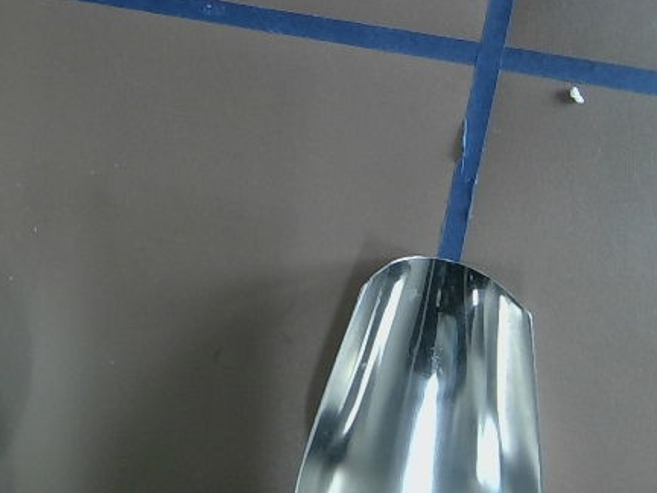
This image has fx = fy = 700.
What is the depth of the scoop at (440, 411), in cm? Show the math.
Real size ≈ 9.1 cm
Edge pixels: (318, 411), (536, 411)
Size in pixels = 536 - 318 = 218 px
Distance = focal length × real size / size in pixels = 700 × 9.1 / 218 = 29.2 cm
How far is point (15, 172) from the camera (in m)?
0.32
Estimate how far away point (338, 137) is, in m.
0.31
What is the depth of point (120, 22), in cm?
31.4
